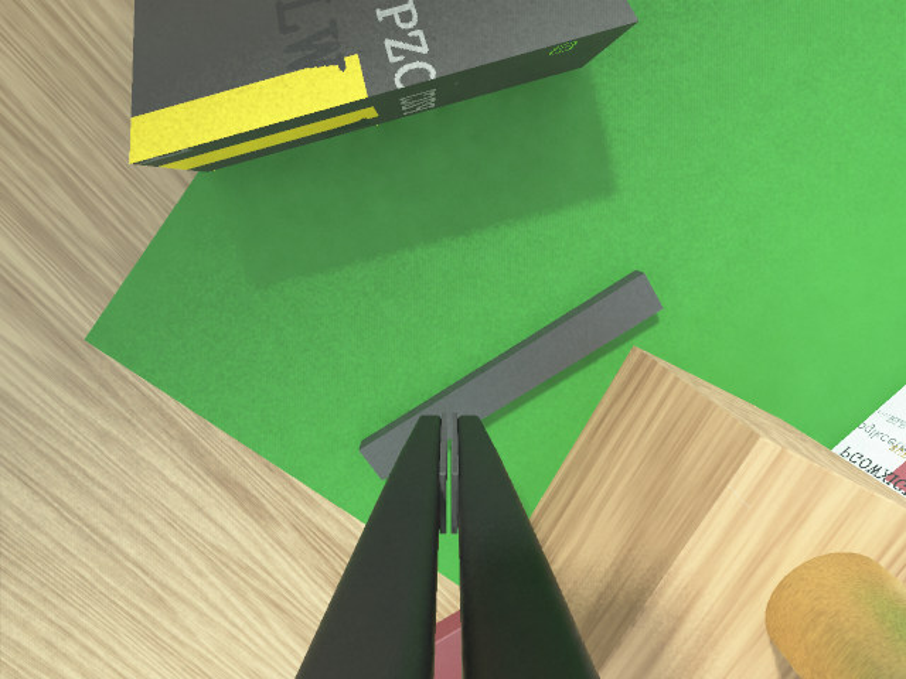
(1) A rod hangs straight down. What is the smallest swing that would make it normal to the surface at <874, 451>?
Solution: 90°
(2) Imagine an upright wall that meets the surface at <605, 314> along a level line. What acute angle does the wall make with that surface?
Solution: 90°
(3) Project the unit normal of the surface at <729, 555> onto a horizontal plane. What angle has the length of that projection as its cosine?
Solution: 90°
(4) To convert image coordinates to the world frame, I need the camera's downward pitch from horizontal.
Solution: 74°
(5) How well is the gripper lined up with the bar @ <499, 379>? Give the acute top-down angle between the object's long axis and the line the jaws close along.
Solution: 33°
